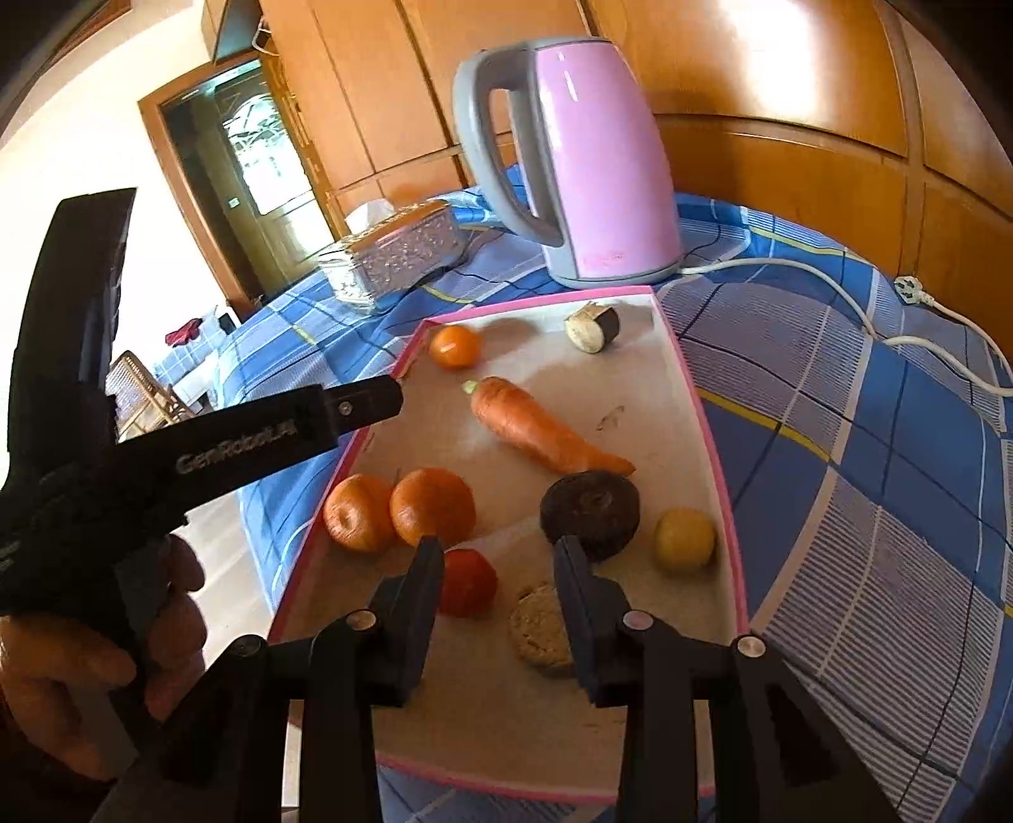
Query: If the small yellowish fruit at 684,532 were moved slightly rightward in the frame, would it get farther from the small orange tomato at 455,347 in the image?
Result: yes
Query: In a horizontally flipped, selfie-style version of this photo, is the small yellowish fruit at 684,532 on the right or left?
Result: left
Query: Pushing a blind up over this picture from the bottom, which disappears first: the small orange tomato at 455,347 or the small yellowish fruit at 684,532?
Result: the small yellowish fruit
